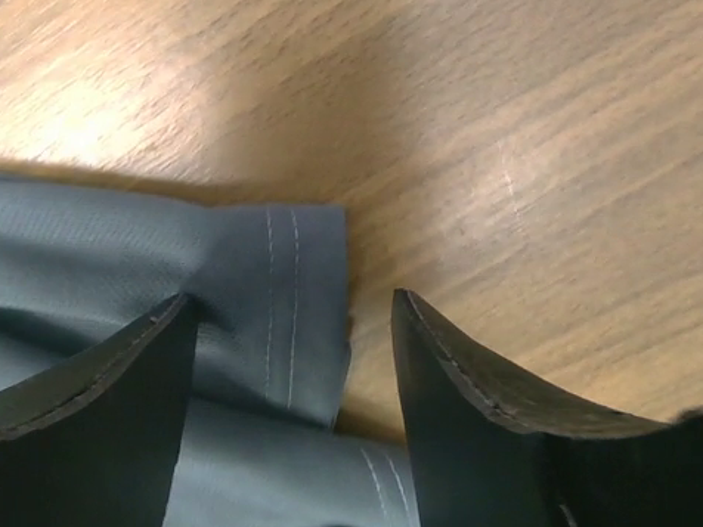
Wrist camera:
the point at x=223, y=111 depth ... 13.6 cm
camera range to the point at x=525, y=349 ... 16.9 cm
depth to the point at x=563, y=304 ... 16.3 cm
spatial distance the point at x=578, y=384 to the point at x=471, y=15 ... 10.9 cm
